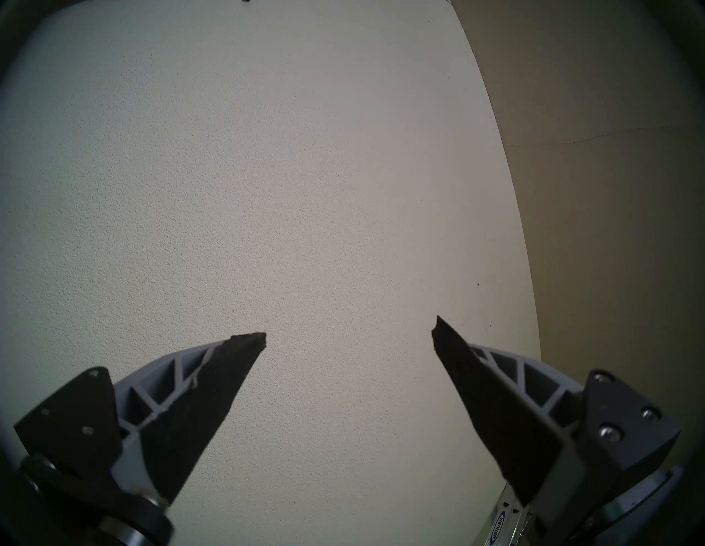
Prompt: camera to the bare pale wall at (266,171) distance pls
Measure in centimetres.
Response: 47.1 cm.

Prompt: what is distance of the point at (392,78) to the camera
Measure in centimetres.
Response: 74.2 cm.

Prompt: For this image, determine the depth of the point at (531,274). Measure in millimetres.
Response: 1568 mm.

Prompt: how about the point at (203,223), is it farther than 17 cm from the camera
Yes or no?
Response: Yes.

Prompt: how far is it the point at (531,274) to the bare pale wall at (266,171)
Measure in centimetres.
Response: 170.4 cm.

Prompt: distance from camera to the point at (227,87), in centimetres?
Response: 42.6 cm.

